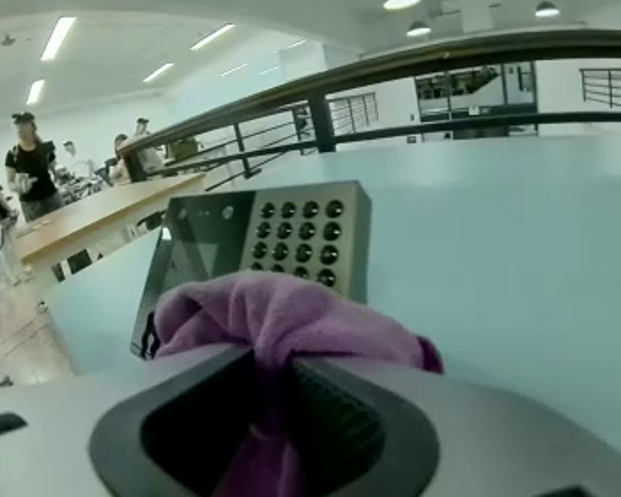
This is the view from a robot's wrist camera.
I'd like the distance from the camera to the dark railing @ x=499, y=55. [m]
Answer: 0.537 metres
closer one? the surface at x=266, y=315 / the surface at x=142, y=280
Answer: the surface at x=266, y=315
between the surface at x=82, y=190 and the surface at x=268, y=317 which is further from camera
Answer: the surface at x=82, y=190
